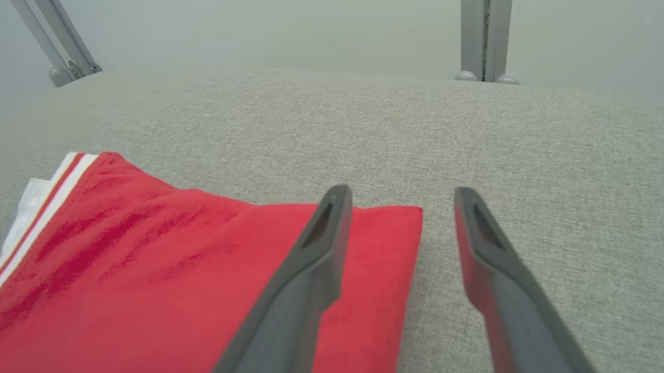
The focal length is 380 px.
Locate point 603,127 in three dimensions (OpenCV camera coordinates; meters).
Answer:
(0.197, -0.043, 0.245)

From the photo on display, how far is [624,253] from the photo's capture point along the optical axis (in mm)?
163

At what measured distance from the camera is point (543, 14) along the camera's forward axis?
19.42 inches

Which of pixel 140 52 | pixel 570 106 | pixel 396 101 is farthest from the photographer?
pixel 140 52

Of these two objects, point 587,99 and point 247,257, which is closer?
point 247,257

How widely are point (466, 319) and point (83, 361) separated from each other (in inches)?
6.40

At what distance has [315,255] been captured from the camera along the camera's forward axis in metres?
0.09

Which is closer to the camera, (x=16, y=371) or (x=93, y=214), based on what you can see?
(x=16, y=371)

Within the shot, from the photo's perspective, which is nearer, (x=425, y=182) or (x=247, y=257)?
(x=247, y=257)

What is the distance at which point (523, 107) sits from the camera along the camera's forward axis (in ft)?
0.94

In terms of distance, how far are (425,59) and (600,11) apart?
268 mm

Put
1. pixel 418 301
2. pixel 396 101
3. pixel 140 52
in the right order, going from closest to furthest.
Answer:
pixel 418 301
pixel 396 101
pixel 140 52

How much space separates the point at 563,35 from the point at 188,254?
0.57m

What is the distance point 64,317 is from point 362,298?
0.14 metres

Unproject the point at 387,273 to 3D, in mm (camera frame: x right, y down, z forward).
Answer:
(25, 39, 167)

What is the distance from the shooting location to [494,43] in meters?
0.55

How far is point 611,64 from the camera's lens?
48.6 cm

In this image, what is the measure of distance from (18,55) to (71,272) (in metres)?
1.09

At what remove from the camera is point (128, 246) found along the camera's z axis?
207mm

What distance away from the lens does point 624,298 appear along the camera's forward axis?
0.15 metres

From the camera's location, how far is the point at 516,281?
74 millimetres

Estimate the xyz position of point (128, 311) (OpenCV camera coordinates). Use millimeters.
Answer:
(-91, 56, 184)

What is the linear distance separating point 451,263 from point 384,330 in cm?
5.6
